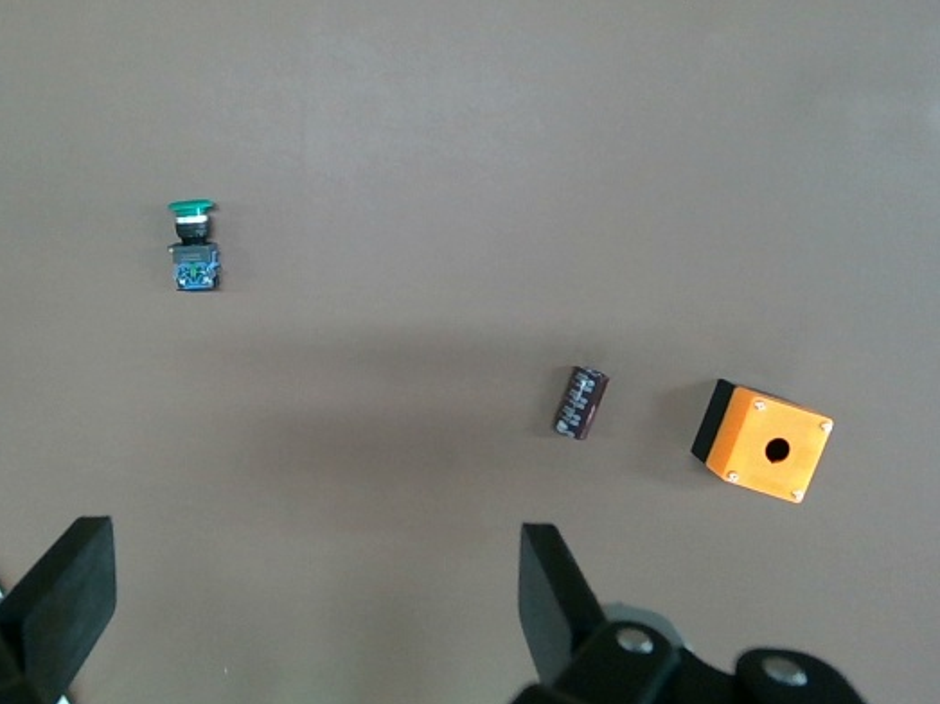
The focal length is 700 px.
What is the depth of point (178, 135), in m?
0.625
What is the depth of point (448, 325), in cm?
63.9
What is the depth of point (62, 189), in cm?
63.4
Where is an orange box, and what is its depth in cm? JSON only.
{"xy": [757, 440], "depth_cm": 58.1}
